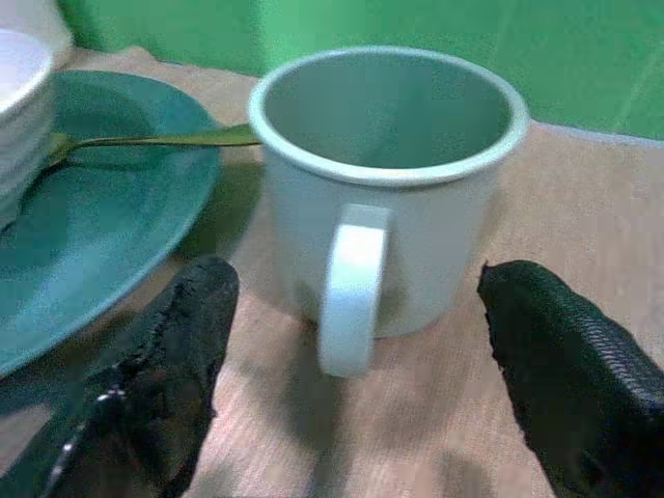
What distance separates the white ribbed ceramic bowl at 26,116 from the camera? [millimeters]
Estimated at 157 mm.
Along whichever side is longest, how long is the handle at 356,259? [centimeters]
I make the handle at 356,259 about 4.3 cm.
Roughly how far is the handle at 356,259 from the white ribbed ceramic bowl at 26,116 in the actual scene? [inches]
I get 5.7 in.
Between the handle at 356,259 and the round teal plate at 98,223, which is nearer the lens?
The handle is closest.
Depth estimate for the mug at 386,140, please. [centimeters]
It's 17.0 cm away.
